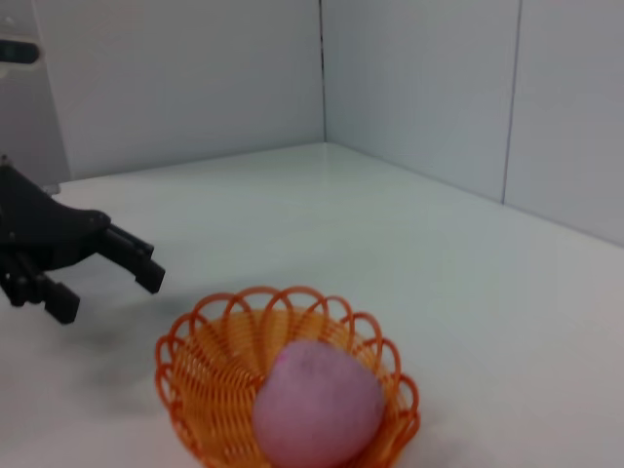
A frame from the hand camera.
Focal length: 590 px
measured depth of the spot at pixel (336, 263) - 54 centimeters
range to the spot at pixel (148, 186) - 79 centimeters
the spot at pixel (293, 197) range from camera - 72 centimeters
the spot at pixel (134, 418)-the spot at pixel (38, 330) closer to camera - the spot at pixel (134, 418)
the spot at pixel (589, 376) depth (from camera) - 37 centimeters
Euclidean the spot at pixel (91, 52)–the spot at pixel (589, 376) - 72 centimeters
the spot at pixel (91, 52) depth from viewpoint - 79 centimeters
